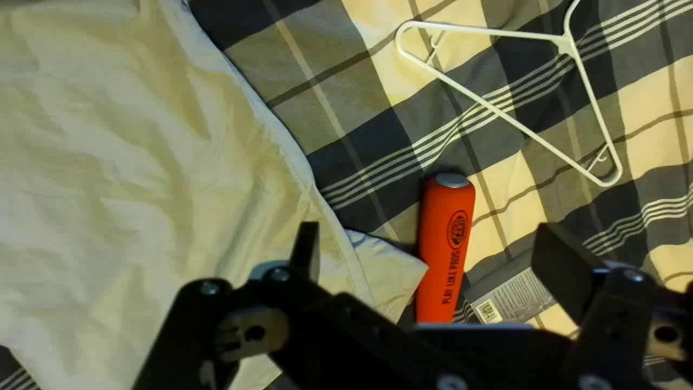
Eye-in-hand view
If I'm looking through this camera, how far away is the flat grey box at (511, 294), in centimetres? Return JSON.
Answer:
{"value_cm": 66.1}
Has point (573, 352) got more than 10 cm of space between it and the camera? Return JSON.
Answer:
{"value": false}
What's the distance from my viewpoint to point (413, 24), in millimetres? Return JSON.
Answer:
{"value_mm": 485}
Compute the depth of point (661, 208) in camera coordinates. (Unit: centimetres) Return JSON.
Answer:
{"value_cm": 65.7}
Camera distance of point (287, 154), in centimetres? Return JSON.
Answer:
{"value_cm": 49.8}
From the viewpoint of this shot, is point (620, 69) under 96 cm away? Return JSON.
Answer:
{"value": true}
